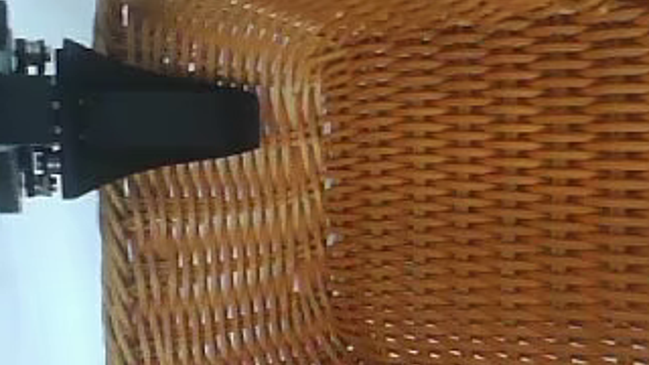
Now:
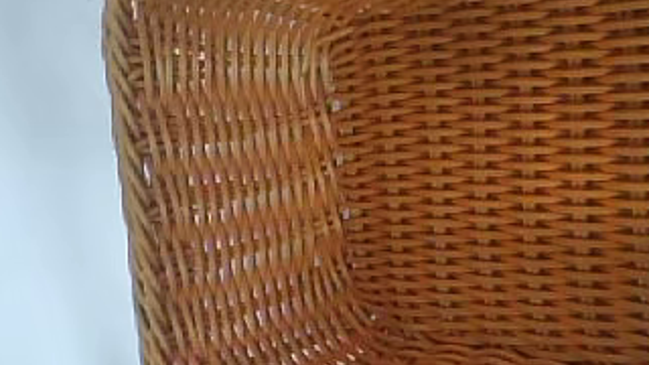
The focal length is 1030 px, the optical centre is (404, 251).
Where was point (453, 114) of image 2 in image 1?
[439, 140]
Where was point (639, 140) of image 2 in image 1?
[621, 173]
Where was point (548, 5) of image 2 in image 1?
[537, 31]
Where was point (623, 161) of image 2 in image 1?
[604, 194]
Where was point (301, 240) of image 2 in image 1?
[281, 263]
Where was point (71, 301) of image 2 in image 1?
[67, 320]
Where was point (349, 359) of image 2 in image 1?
out of view
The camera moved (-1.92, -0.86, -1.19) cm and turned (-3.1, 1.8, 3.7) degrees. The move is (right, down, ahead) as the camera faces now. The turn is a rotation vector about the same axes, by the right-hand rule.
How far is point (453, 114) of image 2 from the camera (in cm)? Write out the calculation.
In image 1: (439, 140)
Lens distortion: small
Without the rotation = (439, 140) rotated by (3.1, -1.8, -3.7) degrees = (398, 82)
Disparity in x = 398 − 453 = -55 px
Pixels from centre = 398 − 404 = -6 px
Depth = (focal length × move right − pixels from centre × move ahead) / disparity = (1030 × (-1.92) − (-6) × (-1.19)) / (-55) = (-1977.6 − 7.14) / (-55) = -1984.74 / (-55) = 36.1 cm
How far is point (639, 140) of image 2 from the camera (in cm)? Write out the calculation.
In image 1: (621, 173)
Lens distortion: small
Without the rotation = (621, 173) rotated by (3.1, -1.8, -3.7) degrees = (581, 105)
Disparity in x = 581 − 639 = -58 px
Pixels from centre = 581 − 404 = 177 px
Depth = (focal length × move right − pixels from centre × move ahead) / disparity = (1030 × (-1.92) − 177 × (-1.19)) / (-58) = (-1977.6 − (-210.63)) / (-58) = -1766.97 / (-58) = 30.5 cm
